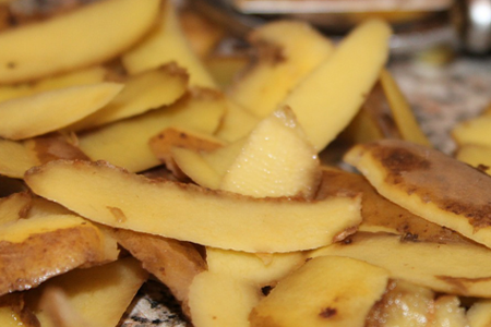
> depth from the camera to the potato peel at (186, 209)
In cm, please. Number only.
23.6
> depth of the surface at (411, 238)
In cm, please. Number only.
24.0
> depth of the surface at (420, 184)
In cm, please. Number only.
24.9
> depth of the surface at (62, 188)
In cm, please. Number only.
23.4
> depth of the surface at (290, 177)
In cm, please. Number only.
25.2
